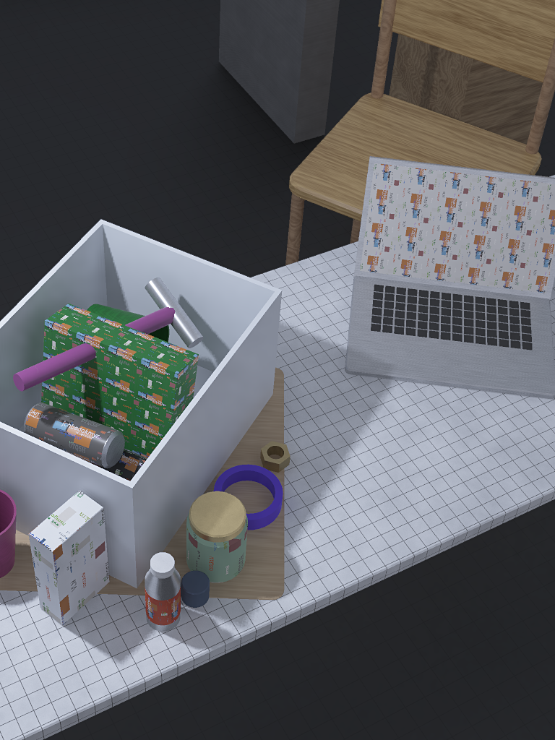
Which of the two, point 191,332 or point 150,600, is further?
point 191,332

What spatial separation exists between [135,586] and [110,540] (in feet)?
0.29

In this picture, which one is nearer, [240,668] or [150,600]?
[150,600]

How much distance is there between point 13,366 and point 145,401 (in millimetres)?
203

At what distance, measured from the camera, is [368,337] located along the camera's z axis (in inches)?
74.87

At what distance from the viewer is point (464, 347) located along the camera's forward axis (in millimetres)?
1900

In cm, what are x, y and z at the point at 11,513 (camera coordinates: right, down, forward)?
(-34.6, 18.7, 153.3)

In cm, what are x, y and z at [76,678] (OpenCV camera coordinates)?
(-25.2, 38.7, 147.5)

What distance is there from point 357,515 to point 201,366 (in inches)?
14.11

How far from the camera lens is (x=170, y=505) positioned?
1.57 meters

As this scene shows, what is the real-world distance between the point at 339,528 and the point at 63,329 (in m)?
0.47

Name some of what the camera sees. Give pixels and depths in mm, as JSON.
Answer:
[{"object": "bottle", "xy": [162, 593], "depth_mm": 1464}, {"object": "cylinder", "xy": [195, 589], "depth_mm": 1533}]

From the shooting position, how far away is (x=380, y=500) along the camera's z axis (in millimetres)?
1695

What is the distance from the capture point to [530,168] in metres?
2.56

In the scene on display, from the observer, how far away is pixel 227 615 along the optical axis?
61.05 inches

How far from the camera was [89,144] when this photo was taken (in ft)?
10.74

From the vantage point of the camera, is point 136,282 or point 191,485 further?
point 136,282

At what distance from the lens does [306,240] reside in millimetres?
3052
